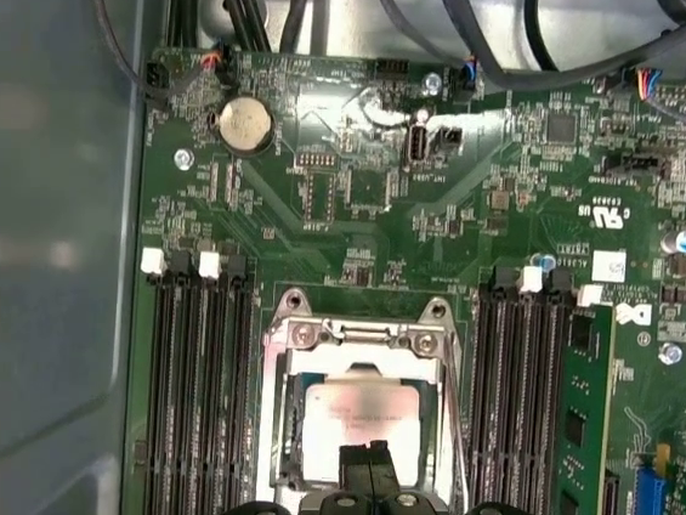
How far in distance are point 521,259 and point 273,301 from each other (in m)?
0.10

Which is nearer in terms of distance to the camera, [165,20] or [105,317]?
[105,317]

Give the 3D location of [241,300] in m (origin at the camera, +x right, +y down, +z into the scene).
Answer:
(-0.039, 0.017, 0.184)

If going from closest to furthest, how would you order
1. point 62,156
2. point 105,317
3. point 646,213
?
point 62,156
point 105,317
point 646,213

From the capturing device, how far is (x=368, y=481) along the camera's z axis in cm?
12.6

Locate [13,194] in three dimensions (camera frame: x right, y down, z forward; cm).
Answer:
(-8.2, -1.6, 11.9)

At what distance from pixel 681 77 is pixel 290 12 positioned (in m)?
0.17

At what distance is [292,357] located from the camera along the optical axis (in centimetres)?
17.9

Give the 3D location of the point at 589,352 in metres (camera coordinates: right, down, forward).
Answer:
(0.085, 0.033, 0.166)

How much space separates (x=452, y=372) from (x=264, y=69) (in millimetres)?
138

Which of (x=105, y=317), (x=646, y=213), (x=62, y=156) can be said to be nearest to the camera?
(x=62, y=156)

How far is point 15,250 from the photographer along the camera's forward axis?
0.12m

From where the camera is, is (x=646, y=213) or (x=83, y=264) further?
(x=646, y=213)

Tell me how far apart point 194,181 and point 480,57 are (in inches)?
4.42

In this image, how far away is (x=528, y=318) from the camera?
183 mm

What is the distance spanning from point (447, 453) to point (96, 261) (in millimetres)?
146

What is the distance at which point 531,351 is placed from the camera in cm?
18.4

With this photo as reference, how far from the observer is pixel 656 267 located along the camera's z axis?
0.19 metres

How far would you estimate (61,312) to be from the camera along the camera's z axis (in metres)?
0.14

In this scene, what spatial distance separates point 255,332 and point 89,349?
5.8 centimetres

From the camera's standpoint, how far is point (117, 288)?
0.582 feet

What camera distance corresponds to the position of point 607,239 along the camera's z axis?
18.9 centimetres
